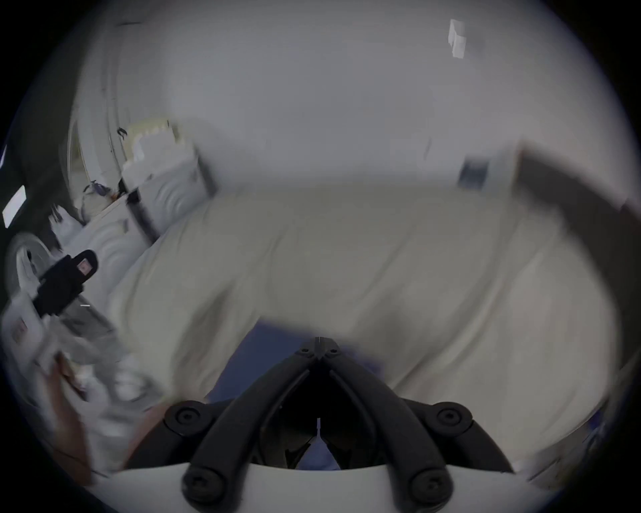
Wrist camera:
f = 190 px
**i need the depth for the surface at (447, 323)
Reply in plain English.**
The camera sees the surface at (447, 323) at a depth of 10.0 inches.

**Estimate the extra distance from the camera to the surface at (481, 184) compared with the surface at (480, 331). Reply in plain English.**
Relative to the surface at (480, 331), the surface at (481, 184) is further back by 15.5 inches.

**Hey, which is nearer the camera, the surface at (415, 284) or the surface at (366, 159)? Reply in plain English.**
In the comparison between the surface at (415, 284) and the surface at (366, 159), the closer to the camera is the surface at (415, 284).

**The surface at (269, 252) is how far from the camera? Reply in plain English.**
From the look of it, the surface at (269, 252) is 18.9 inches from the camera.

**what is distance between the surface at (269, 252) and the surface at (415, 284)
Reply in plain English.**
The distance separating the surface at (269, 252) and the surface at (415, 284) is roughly 13.9 inches.

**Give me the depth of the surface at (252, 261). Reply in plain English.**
The camera's distance to the surface at (252, 261) comes out to 18.4 inches.

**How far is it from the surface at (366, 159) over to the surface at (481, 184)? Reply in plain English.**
Between the surface at (366, 159) and the surface at (481, 184), the distance is 23.7 inches.

